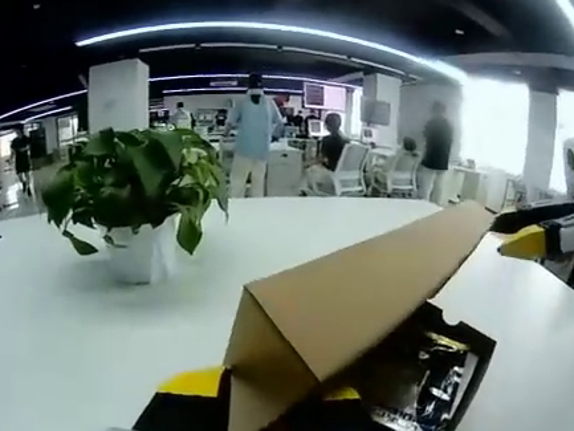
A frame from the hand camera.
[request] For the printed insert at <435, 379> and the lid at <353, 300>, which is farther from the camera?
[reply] the printed insert
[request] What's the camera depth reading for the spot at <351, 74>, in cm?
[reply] 528.9 cm
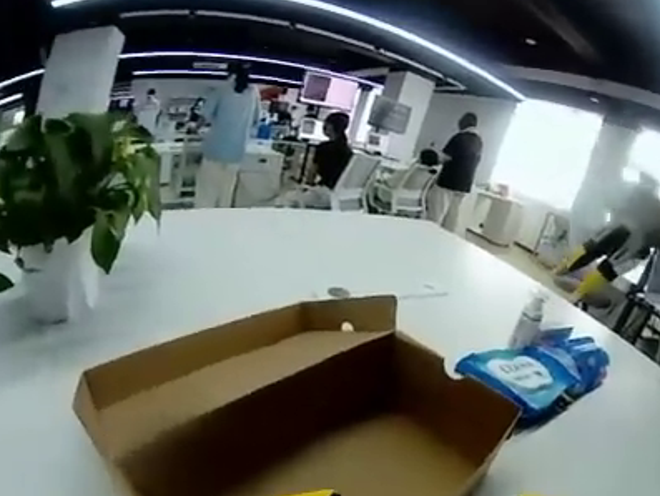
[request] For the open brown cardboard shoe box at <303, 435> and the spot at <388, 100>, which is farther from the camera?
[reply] the spot at <388, 100>
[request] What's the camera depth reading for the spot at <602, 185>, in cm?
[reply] 337.2 cm
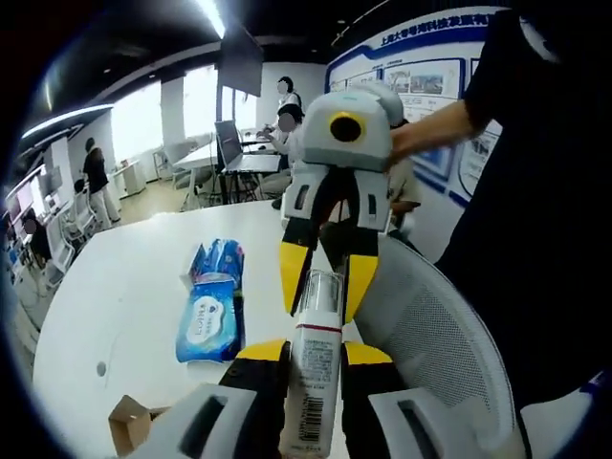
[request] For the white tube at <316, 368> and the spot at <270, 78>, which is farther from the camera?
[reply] the spot at <270, 78>
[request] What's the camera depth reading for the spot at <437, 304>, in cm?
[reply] 26.8 cm
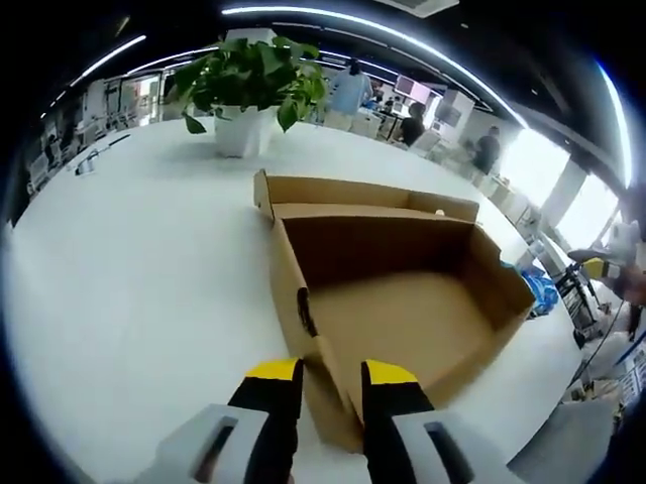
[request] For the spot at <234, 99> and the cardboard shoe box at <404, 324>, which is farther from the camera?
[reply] the spot at <234, 99>
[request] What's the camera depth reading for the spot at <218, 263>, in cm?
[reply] 21.1 cm
